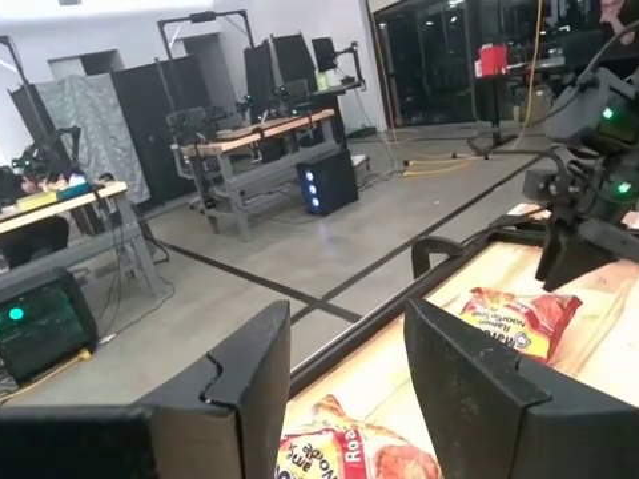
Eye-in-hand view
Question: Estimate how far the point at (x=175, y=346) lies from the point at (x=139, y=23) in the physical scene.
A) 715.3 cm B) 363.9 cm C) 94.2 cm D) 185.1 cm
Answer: B

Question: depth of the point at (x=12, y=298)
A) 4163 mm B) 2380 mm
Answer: B

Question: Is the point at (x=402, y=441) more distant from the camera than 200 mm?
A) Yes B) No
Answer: A

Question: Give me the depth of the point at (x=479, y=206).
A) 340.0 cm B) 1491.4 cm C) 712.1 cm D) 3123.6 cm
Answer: A

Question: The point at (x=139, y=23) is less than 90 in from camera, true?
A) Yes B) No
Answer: B

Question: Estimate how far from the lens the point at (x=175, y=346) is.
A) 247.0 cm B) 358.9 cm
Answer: A

